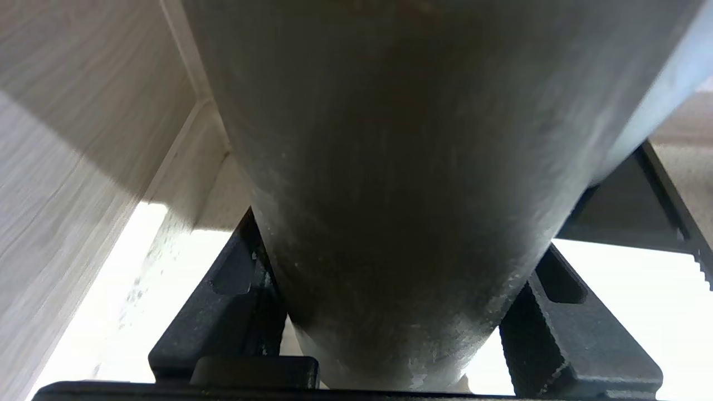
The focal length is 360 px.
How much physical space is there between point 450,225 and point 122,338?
0.708 ft

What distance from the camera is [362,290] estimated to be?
0.232 ft

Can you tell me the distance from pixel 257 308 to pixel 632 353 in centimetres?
8.1

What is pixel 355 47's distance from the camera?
0.04 m

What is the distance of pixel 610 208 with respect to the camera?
214mm

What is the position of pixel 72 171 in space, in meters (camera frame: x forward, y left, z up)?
(0.174, 0.140, 0.017)

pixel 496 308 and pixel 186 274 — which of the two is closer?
pixel 496 308

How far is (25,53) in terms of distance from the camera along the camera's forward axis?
14.9 cm

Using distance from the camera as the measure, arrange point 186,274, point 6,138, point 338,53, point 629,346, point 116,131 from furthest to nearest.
point 186,274 > point 116,131 > point 6,138 > point 629,346 > point 338,53

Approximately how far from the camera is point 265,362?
0.07m

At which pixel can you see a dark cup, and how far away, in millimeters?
[389,194], 53 millimeters

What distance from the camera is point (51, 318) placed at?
16.8 centimetres

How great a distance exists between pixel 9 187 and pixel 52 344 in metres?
0.08

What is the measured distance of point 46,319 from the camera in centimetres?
16.5

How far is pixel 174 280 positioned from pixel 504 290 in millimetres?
239

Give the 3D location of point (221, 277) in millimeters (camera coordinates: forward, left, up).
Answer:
(92, 35, -18)

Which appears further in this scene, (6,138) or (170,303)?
(170,303)

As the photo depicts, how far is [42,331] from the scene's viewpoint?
0.16m
